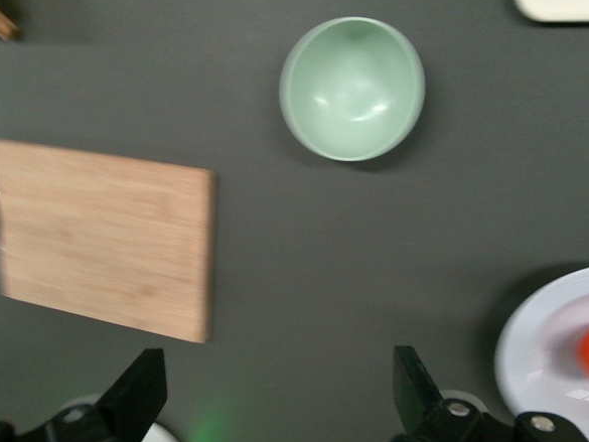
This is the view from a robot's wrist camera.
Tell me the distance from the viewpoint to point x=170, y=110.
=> Approximately 48.7 cm.
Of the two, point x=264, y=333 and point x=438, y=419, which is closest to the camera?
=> That would be point x=438, y=419.
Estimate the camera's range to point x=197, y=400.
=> It's about 57.2 cm away.
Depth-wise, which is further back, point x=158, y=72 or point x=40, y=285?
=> Point x=40, y=285, I'd say.
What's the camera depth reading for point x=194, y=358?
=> That's 55.7 cm.
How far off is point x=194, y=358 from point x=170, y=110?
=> About 34.2 cm apart.
